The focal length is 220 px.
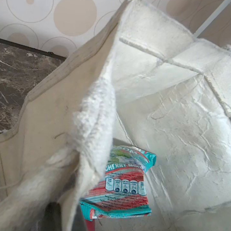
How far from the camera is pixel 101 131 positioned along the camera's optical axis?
0.088 m

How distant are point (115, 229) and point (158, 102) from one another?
183 millimetres

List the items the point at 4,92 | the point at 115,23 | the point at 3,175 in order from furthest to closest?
the point at 4,92 → the point at 3,175 → the point at 115,23

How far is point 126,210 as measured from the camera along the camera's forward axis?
0.834ft

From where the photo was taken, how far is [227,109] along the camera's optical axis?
26.7cm

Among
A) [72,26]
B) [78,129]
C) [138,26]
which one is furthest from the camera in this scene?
[72,26]

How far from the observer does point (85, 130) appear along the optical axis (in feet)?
0.276

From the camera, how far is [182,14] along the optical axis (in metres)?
0.575

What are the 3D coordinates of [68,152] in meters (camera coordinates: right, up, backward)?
(-0.019, -0.013, -0.084)

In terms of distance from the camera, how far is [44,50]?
1.758 ft

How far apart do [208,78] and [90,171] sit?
0.207 meters

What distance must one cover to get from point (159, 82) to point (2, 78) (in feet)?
1.022

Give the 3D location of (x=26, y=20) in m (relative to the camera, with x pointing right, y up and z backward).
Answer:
(-0.208, 0.210, -0.459)

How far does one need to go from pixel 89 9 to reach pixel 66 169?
0.480m

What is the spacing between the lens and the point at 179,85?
0.896 feet

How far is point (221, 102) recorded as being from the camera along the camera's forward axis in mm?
265

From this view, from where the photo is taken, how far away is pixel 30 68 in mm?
453

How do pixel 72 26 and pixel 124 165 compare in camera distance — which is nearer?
pixel 124 165

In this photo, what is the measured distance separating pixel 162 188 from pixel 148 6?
0.847ft

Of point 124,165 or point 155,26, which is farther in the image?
point 124,165

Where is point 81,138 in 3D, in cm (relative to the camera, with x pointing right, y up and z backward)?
(-1.4, -0.8, -8.3)

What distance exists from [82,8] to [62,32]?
0.077m

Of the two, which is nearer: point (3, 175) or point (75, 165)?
point (75, 165)
